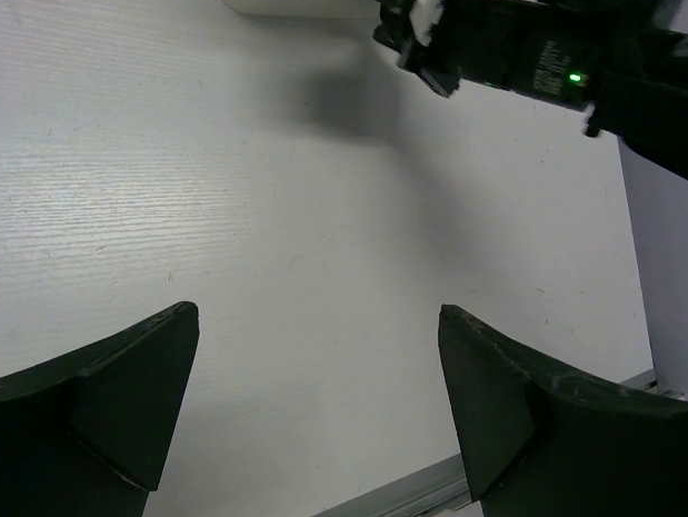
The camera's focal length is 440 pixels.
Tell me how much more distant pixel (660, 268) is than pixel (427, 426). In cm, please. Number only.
25.4
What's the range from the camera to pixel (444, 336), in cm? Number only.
14.2
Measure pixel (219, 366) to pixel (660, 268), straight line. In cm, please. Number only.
67.3
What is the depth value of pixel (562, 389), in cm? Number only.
7.7
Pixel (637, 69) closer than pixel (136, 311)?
yes
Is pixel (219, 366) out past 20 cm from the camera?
yes
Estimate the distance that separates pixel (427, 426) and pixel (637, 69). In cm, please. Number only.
32.4
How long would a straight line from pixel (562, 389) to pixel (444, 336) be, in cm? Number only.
6.6
